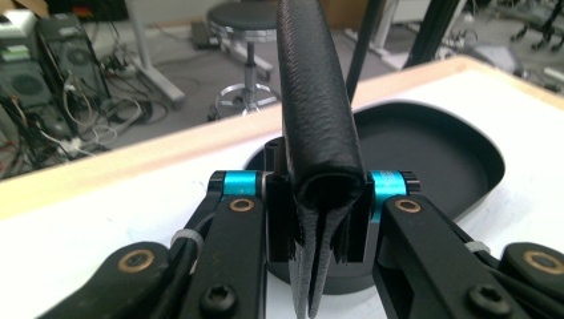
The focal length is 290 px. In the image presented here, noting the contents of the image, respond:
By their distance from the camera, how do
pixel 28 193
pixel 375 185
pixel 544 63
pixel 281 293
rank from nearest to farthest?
pixel 375 185, pixel 281 293, pixel 28 193, pixel 544 63

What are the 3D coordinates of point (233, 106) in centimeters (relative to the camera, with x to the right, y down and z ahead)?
(-23.4, -25.3, 138.8)

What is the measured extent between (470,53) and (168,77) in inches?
71.10

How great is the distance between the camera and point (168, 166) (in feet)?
0.961

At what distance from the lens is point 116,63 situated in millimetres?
1598

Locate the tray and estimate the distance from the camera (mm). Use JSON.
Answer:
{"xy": [459, 160], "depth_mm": 337}

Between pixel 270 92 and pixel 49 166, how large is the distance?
95.8 centimetres

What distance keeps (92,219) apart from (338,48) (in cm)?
220.6

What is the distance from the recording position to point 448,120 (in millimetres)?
354

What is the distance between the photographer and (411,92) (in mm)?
452

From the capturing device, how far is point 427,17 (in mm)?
1183

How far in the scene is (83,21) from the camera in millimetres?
2051

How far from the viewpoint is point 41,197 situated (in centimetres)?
25.6

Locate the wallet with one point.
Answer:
[318, 105]

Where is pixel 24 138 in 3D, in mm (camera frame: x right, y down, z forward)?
(-971, -78, 1079)

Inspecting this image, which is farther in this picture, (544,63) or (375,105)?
(544,63)

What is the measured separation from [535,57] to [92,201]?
3221 mm

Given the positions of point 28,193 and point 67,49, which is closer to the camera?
point 28,193

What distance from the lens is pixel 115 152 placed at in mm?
322
